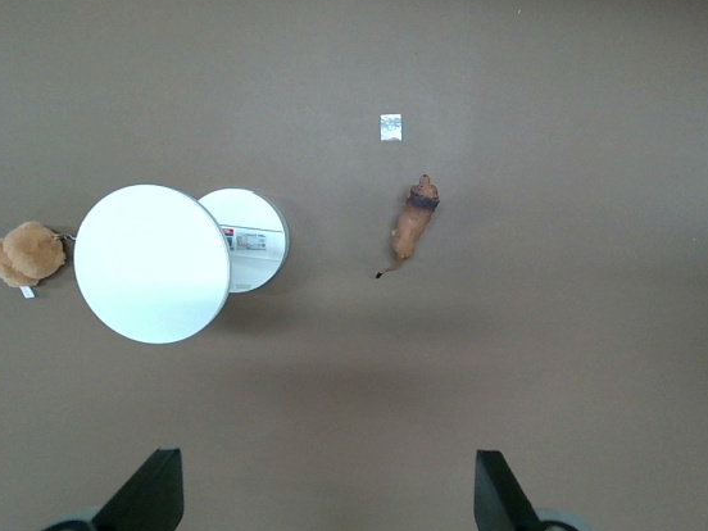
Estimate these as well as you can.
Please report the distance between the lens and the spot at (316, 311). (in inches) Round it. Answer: 24 inches
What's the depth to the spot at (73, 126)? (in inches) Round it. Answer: 23 inches
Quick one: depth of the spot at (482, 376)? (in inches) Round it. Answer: 24 inches
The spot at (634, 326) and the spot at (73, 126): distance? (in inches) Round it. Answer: 28 inches
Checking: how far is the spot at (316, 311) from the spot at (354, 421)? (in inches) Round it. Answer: 6 inches
